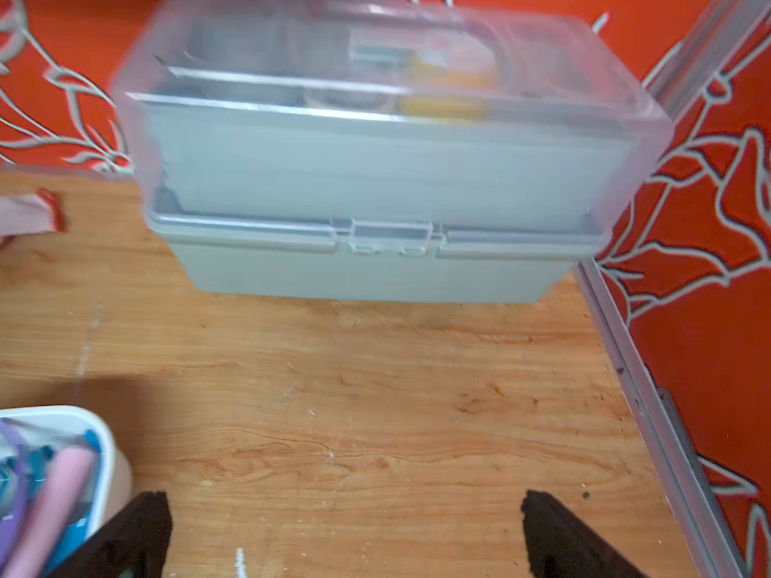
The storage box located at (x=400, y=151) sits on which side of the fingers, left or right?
I'm going with right.

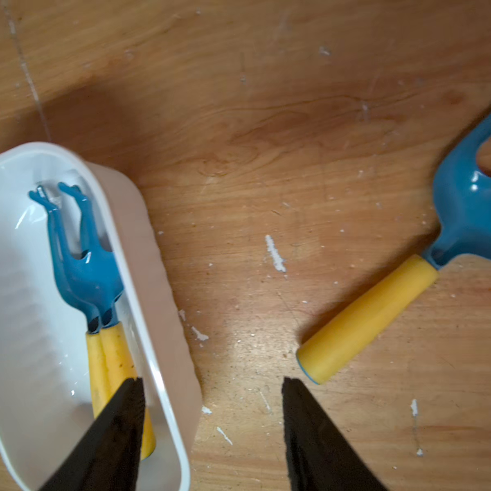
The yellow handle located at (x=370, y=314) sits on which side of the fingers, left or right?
I'm going with right.

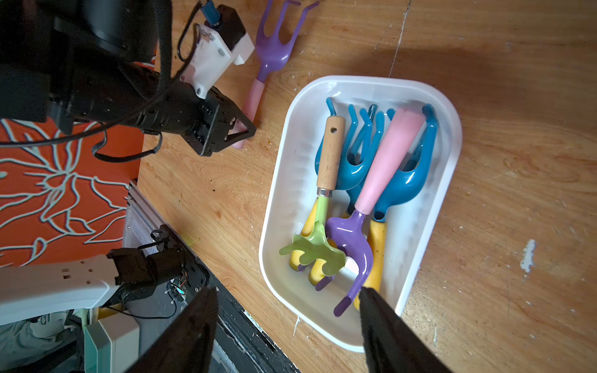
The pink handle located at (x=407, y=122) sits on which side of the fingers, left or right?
I'm going with right.

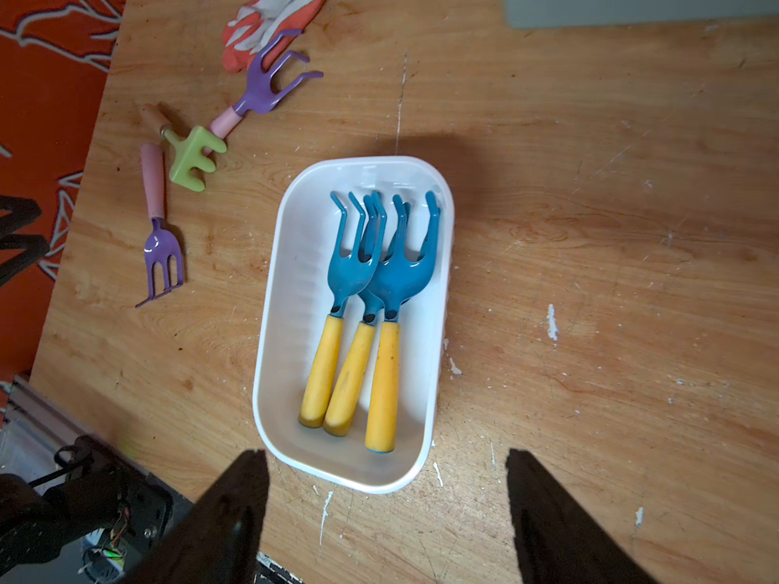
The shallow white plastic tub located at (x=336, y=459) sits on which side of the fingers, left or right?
I'm going with left.

